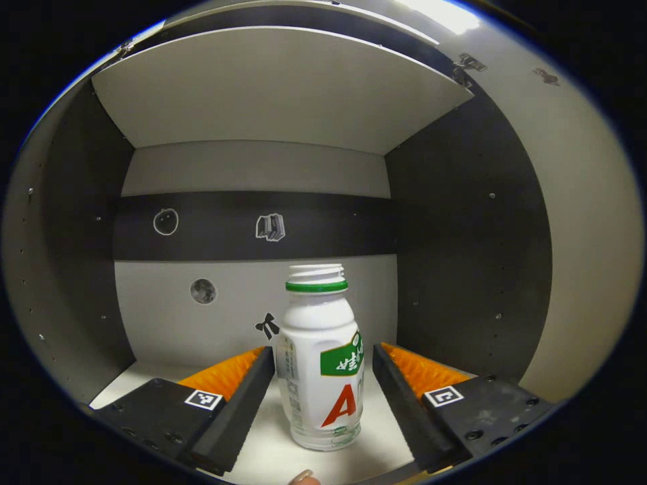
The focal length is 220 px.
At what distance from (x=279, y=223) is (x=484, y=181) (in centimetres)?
29.0

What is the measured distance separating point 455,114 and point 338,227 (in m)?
0.280

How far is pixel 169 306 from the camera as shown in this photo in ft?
0.827

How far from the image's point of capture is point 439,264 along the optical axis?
28.3 cm

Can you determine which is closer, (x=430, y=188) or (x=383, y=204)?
(x=430, y=188)

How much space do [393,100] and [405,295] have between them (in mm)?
359

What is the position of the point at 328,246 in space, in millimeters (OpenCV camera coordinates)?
(8, 7, 335)

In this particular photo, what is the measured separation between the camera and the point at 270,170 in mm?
320

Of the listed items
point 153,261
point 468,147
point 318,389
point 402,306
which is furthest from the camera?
point 402,306

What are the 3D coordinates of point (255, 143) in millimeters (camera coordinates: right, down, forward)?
(-115, -193, 320)

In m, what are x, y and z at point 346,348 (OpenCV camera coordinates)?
(0.013, 0.068, 0.108)

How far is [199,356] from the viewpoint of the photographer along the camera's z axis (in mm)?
258

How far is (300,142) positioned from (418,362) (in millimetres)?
384

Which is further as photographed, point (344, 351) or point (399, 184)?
point (399, 184)

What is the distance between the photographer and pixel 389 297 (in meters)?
0.366

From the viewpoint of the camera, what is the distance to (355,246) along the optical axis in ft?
1.147

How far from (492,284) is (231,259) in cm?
34.5

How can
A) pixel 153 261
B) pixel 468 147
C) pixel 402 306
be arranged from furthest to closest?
pixel 402 306, pixel 153 261, pixel 468 147

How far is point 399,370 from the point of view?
0.329ft

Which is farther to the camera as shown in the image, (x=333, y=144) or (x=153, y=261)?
(x=333, y=144)

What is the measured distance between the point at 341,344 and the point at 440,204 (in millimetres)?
267

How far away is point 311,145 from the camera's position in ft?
1.154

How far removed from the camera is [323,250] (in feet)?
1.087
